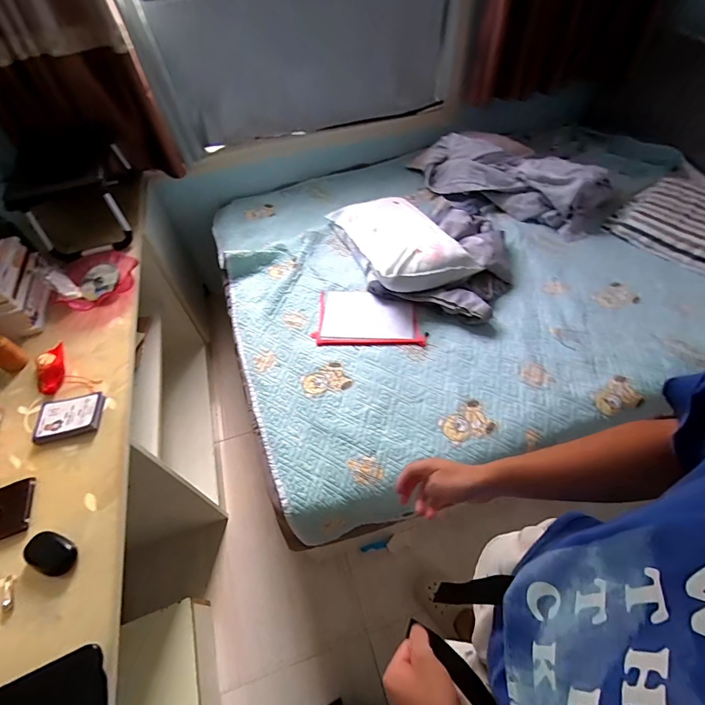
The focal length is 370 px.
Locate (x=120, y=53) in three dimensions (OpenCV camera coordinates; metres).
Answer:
(-0.727, -0.935, 1.150)

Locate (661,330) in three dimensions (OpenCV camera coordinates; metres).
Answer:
(0.940, -0.067, 1.117)

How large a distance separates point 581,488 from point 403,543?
0.921 m

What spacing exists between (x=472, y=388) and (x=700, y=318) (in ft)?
2.494

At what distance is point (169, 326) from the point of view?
1551mm

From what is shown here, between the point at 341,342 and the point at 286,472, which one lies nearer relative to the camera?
the point at 286,472

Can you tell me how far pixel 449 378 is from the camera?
1.064m

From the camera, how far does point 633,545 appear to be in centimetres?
27.0

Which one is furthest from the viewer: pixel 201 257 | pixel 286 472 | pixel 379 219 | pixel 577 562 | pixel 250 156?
pixel 201 257

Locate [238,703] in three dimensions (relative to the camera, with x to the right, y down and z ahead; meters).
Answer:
(-0.312, 0.957, 1.002)

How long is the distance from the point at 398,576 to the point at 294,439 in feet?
2.044

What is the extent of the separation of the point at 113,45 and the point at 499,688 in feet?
5.749

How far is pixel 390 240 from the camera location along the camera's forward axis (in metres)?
1.251

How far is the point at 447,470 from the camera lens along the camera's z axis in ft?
1.666

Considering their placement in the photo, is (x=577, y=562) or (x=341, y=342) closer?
(x=577, y=562)

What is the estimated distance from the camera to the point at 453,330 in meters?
1.165

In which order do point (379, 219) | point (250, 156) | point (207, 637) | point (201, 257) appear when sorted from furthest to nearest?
1. point (201, 257)
2. point (250, 156)
3. point (379, 219)
4. point (207, 637)

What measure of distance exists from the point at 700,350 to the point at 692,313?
15.7 centimetres

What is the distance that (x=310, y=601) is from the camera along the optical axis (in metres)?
1.188

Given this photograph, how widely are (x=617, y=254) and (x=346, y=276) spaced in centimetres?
96.8

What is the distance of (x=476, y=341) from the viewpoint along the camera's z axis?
1.133 meters

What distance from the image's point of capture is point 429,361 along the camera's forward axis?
110.8cm

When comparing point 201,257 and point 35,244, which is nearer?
point 35,244
